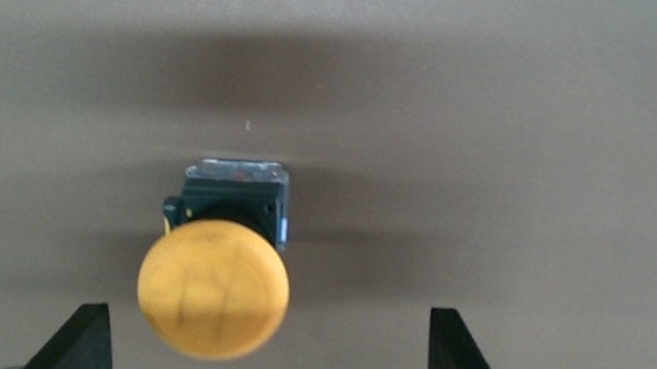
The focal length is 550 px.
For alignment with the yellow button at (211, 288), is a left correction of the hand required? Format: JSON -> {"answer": true}
